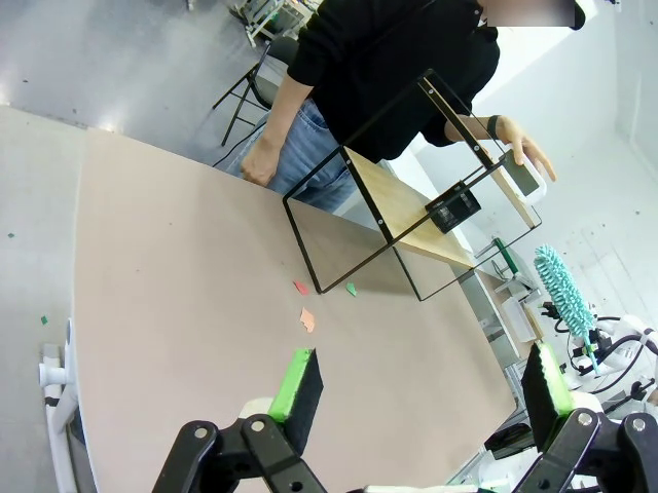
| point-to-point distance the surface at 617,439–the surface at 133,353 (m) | 0.37 |
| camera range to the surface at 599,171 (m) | 2.88 |
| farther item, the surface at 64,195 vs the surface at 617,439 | surface at 64,195 |
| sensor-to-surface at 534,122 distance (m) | 2.44 |
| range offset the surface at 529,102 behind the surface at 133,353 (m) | 1.92 |
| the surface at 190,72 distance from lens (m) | 2.18 |
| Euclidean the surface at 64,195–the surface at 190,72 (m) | 1.44 |
